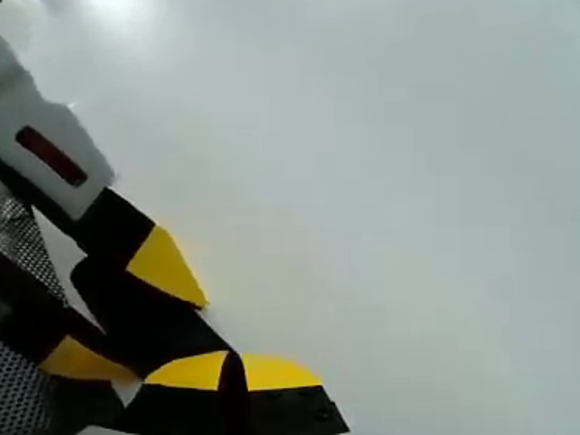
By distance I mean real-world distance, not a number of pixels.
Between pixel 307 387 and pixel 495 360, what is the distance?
11.7cm

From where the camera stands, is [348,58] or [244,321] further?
[348,58]

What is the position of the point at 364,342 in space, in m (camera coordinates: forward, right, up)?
(0.145, 0.037, -0.058)

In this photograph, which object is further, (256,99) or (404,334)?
(256,99)

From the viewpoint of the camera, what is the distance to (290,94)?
204mm

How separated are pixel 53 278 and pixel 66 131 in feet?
0.371

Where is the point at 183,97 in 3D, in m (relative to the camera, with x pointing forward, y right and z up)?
(0.210, -0.073, 0.085)

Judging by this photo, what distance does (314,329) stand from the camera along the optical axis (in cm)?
14.8

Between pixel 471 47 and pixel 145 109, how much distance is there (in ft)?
0.876

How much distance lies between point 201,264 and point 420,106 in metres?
0.166

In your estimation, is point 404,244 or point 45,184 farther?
point 404,244

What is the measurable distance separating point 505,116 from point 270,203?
0.595 feet

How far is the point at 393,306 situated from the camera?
0.496 ft

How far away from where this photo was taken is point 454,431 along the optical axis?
125mm

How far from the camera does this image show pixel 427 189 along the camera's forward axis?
0.174 meters

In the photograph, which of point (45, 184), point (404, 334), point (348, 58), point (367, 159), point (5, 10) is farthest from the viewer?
point (5, 10)

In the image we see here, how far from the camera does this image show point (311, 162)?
18.3cm

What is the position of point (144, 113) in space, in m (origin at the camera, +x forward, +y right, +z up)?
(0.206, -0.101, 0.074)

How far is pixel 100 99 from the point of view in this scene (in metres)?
0.215

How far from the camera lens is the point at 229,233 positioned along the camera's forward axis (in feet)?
0.549

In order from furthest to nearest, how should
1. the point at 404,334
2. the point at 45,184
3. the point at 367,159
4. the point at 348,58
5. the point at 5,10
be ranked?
the point at 5,10, the point at 348,58, the point at 367,159, the point at 404,334, the point at 45,184

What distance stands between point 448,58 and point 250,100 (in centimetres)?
15.9

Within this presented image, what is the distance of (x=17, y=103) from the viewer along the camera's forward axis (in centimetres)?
6.9
